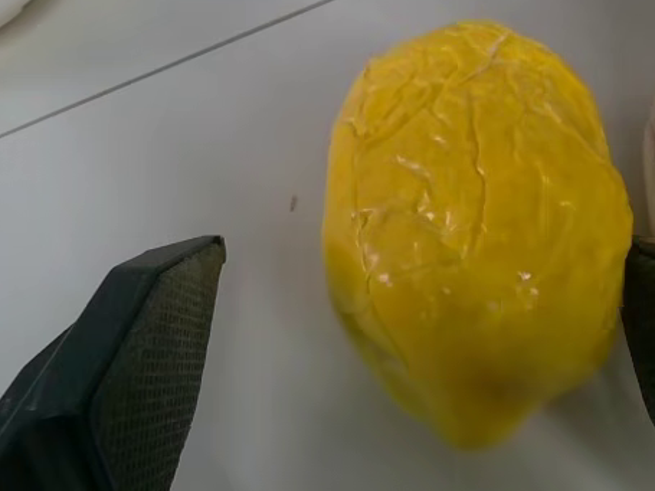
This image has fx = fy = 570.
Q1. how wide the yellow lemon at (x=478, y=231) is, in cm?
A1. 4.5

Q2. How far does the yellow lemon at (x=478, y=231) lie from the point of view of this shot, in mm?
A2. 75

